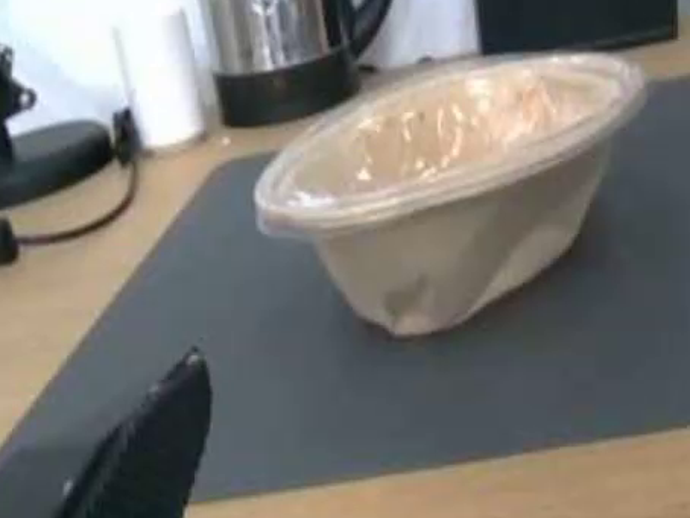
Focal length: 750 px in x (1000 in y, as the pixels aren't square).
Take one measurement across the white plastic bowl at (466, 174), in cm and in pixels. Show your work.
Physical span ≈ 18.8 cm
Edges: (323, 262), (637, 69)
Apparent span = √((637 - 323)² + (262 - 69)²) = 369 px
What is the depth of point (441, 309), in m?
0.353
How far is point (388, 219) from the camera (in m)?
0.299
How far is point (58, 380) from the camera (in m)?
0.398
